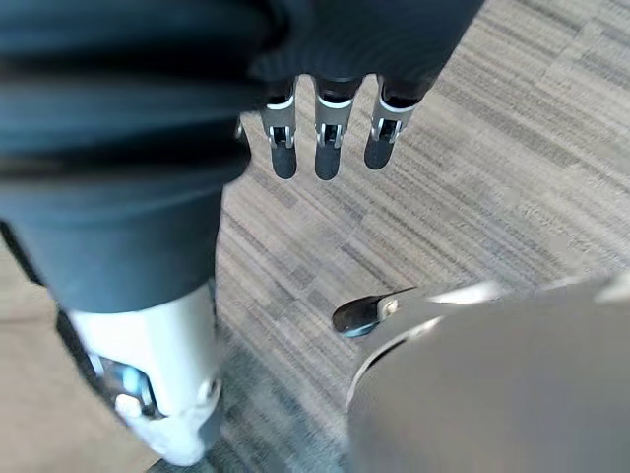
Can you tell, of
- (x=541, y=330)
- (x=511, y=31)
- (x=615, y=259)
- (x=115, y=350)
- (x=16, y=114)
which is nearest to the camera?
(x=16, y=114)

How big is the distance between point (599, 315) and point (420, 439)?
8.8 centimetres

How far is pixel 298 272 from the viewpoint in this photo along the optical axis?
0.625 meters

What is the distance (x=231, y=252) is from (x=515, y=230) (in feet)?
1.854

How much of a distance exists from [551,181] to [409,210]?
0.839 feet

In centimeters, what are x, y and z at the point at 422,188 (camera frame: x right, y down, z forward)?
(23.0, -11.8, 59.4)

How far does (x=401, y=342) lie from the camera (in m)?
0.178

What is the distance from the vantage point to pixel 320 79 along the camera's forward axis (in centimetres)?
11.5

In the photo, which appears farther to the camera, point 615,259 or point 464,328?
point 615,259

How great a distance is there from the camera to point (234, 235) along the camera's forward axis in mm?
678

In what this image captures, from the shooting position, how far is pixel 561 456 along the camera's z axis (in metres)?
0.093

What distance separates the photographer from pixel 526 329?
0.431ft

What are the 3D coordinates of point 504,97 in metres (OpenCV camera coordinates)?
(0.402, -0.308, 0.606)

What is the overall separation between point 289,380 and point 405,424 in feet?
1.606

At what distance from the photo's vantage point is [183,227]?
0.217 ft

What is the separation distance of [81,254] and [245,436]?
65.1 cm

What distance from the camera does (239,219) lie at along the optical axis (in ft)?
2.239

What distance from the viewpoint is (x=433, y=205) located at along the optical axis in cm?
58.2

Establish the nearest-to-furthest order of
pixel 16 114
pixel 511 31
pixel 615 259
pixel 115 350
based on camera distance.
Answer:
pixel 16 114, pixel 115 350, pixel 615 259, pixel 511 31

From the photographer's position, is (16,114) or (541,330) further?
(541,330)

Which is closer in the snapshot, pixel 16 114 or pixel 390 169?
pixel 16 114

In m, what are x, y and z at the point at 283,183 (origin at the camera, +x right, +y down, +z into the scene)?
(-0.053, -0.146, 0.676)

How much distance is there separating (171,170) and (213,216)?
18 mm
